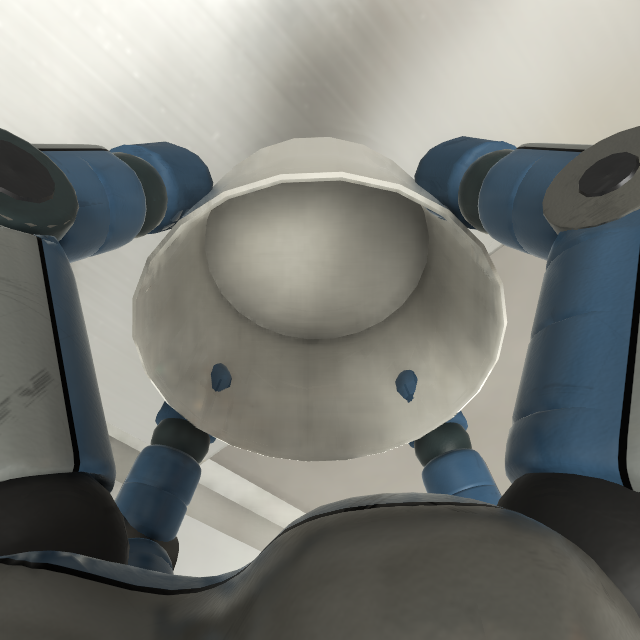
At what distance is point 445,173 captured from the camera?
0.379ft

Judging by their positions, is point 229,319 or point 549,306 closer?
point 549,306

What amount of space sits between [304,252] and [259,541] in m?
0.516

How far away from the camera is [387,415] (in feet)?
0.556

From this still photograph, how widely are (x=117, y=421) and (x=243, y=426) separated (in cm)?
28.8

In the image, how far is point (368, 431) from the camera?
168 millimetres

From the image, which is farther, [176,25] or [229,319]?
[176,25]

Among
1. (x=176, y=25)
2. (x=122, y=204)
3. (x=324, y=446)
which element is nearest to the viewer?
(x=122, y=204)

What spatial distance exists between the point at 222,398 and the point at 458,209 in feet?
0.326

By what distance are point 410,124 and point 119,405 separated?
12.18 inches

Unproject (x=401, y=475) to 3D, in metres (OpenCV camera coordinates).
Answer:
(0.100, 0.191, 0.588)

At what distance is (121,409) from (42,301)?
37.0 centimetres

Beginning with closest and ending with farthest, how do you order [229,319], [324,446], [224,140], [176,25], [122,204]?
[122,204]
[324,446]
[229,319]
[176,25]
[224,140]

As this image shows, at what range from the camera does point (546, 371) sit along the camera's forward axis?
6.0 cm

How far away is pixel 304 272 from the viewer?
0.187m

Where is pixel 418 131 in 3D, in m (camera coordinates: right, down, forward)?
(0.056, -0.107, 0.272)

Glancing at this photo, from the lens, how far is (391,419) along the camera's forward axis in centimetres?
16.8

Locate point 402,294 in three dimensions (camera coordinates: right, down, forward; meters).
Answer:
(0.033, -0.010, 0.193)

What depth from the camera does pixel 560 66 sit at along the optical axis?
0.253m

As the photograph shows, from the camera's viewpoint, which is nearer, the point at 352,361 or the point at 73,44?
the point at 352,361

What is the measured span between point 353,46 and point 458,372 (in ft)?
0.604

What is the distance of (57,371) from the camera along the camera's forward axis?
2.25 inches

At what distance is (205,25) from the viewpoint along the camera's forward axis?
240mm
